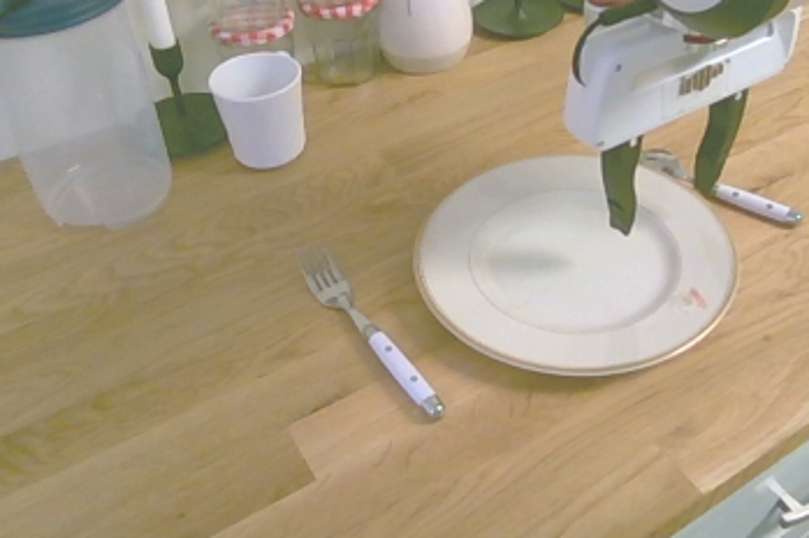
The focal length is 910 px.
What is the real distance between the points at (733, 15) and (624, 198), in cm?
25.2
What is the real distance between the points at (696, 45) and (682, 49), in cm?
1.0
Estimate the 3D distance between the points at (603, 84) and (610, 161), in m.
0.097
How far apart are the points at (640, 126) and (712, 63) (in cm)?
7.0
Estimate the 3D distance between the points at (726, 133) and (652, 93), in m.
0.117
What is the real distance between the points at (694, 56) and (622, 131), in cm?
7.3
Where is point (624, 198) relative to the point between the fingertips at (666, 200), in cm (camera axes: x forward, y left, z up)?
-4.6, 4.0, 0.3
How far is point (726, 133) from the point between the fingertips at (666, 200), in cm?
7.1
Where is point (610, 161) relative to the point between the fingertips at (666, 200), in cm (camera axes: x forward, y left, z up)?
-5.6, 5.1, 3.1
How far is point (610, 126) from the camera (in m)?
0.608
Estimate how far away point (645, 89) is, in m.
0.610
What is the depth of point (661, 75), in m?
0.617
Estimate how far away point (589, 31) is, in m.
0.580
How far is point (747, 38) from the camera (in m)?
0.652
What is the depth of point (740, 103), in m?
0.696
